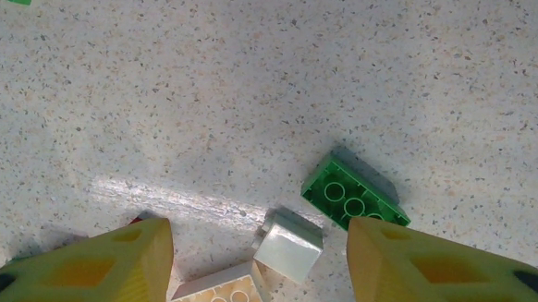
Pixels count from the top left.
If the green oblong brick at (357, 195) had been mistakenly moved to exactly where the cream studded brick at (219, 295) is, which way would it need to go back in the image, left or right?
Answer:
Right
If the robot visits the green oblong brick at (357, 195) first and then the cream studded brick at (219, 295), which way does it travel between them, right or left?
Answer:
Left
